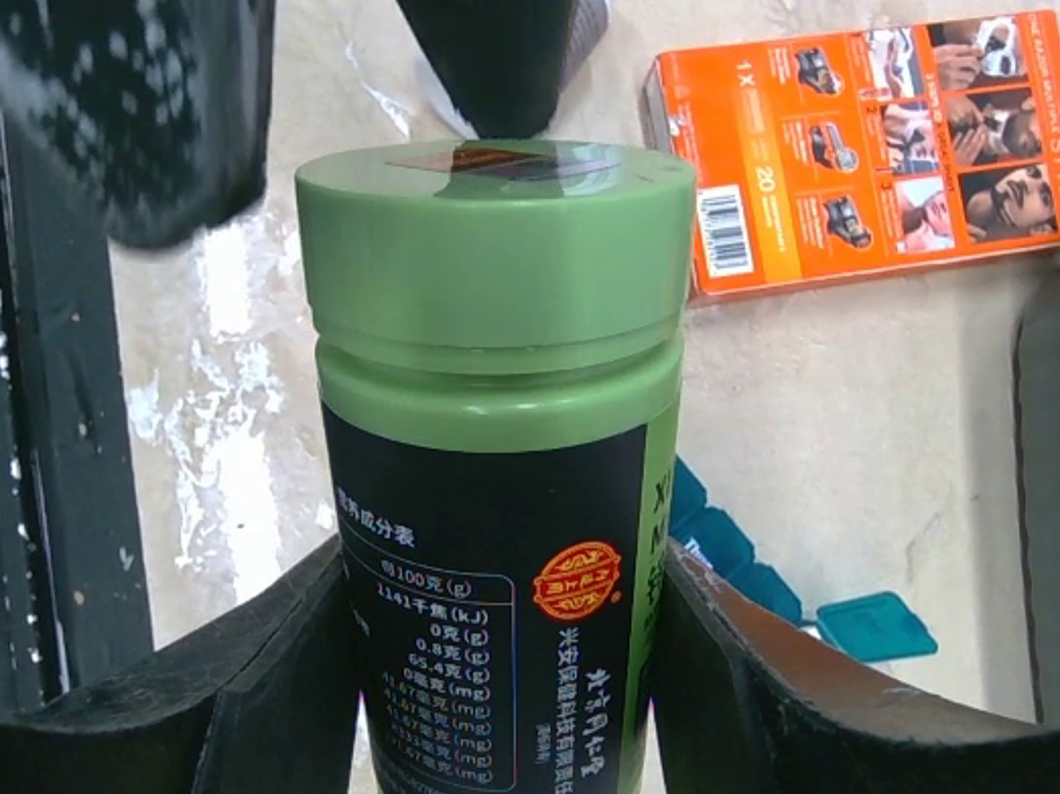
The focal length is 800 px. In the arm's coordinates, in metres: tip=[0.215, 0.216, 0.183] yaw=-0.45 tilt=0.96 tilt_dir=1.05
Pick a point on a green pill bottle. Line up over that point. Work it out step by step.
Green pill bottle: at (496, 285)
Going straight down, the gripper lands at: (508, 551)
Error right in the image ≈ -0.009 m
Error up in the image ≈ 0.029 m
Image right, in the arm's axes = (cos(yaw), sin(yaw)) = (cos(-0.45), sin(-0.45)) = (0.900, -0.435)
Image up, in the arm's axes = (-sin(yaw), cos(yaw)) = (0.435, 0.900)
Move = error right * image right + error up * image up = -0.009 * (0.900, -0.435) + 0.029 * (0.435, 0.900) = (0.005, 0.030) m
Target = tip + move = (0.215, 0.216) + (0.005, 0.030) = (0.220, 0.246) m
Distance to move = sqrt(0.005^2 + 0.030^2) = 0.030 m
Lined up to begin with (within 0.02 m)? 0.030 >= 0.02, so no
